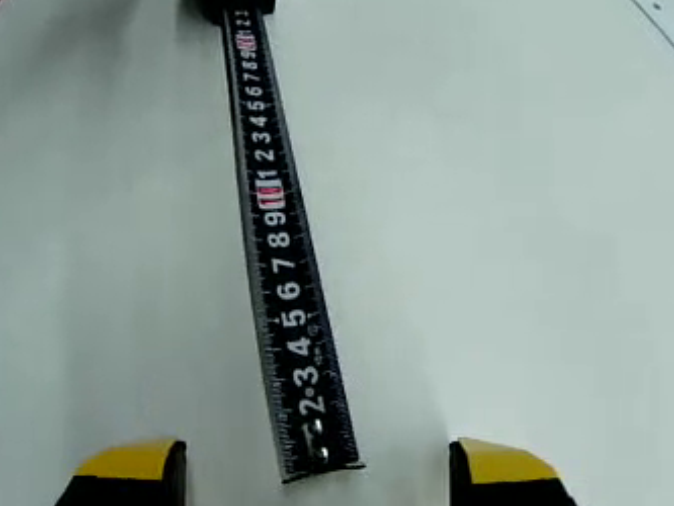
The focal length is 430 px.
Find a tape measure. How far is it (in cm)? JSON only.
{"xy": [292, 322], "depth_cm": 14.2}
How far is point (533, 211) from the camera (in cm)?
16.8
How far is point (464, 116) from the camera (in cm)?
19.1
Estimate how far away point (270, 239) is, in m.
0.158
